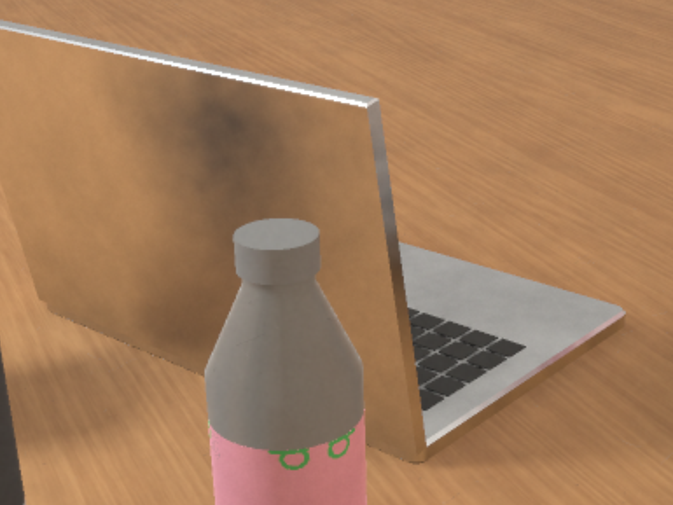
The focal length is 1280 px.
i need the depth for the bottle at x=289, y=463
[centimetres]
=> 45.0 cm
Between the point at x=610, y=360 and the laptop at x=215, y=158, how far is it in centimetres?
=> 26.3 cm
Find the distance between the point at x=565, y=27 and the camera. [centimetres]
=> 149.7 cm
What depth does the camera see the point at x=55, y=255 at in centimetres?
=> 76.8 cm
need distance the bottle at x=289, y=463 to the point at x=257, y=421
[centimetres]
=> 2.0 cm
